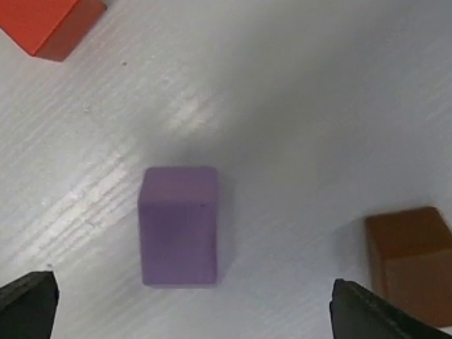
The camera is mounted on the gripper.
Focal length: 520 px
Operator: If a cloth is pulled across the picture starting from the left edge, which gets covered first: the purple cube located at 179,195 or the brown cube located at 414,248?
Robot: the purple cube
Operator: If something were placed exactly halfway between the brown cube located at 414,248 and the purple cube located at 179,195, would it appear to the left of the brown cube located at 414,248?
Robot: yes
